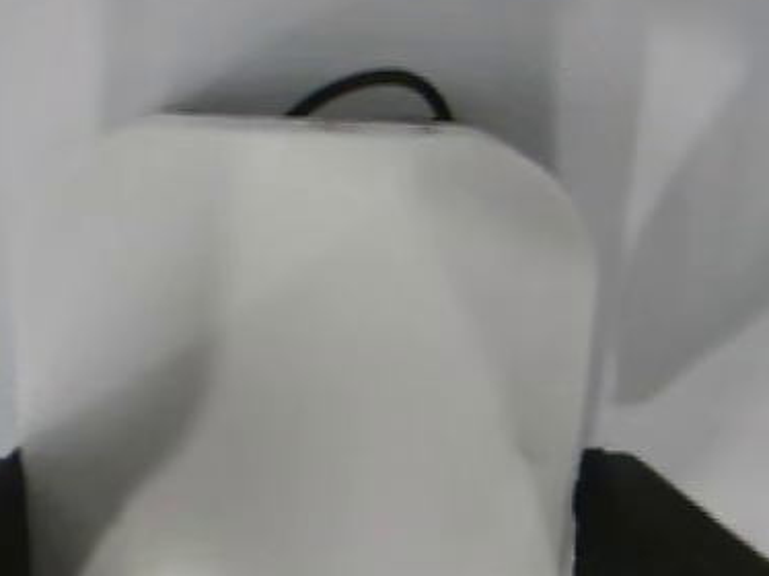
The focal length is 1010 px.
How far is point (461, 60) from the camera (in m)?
0.13
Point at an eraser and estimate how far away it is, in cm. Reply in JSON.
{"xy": [309, 470], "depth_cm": 11.0}
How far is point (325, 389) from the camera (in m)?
0.11
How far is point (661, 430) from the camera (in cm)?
15.0
